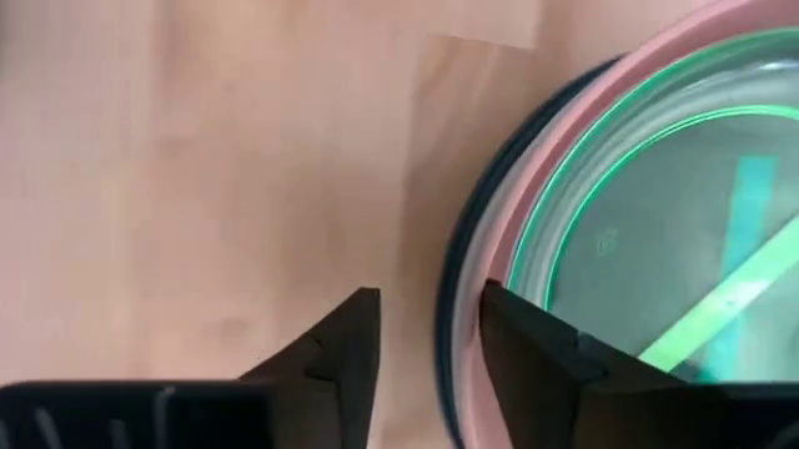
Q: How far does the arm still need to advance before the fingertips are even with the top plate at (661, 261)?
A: 3.0 cm more.
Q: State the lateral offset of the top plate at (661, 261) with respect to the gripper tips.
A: 8.1 cm right to line up with the top plate at (661, 261).
